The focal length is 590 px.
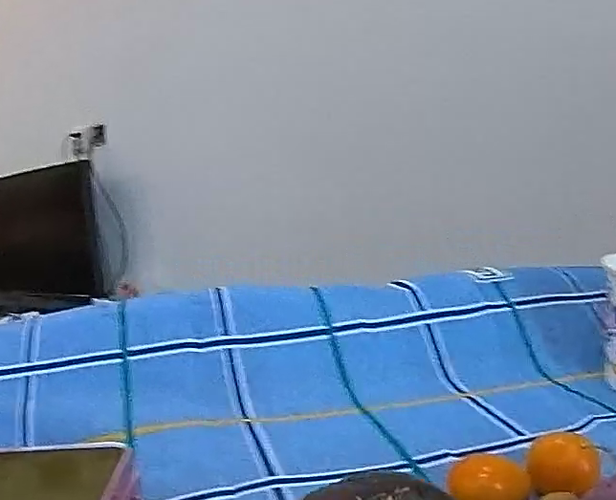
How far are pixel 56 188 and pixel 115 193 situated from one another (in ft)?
0.66

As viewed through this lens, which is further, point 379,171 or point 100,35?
point 100,35

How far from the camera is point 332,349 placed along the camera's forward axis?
0.43 metres

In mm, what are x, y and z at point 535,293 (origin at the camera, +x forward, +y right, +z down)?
(476, 192, 32)

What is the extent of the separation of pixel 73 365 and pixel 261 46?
1336mm

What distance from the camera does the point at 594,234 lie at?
49.52 inches

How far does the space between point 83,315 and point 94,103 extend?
5.395 feet

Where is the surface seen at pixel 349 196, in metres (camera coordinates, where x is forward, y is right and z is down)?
(1.524, 0.105, -0.140)

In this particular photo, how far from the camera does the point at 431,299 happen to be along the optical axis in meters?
0.46

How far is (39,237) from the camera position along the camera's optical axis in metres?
1.90

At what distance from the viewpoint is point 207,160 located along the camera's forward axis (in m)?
1.71

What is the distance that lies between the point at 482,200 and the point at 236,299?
1.04m

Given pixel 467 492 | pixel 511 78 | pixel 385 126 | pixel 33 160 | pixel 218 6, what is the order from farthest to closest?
pixel 33 160 → pixel 218 6 → pixel 385 126 → pixel 511 78 → pixel 467 492

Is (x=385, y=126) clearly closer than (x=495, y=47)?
No

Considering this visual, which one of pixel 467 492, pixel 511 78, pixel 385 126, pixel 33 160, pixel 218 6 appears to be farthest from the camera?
pixel 33 160

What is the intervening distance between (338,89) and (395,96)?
155 millimetres

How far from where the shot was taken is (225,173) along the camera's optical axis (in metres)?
1.69

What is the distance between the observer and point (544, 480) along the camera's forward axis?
256 mm

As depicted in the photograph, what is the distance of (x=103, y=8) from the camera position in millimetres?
1810

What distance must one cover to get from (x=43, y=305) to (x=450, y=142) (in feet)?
4.70

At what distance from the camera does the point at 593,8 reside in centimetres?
117.4

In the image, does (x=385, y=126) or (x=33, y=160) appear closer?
(x=385, y=126)

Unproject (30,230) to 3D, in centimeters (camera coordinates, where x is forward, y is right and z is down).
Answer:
(192.0, -97.4, -11.7)
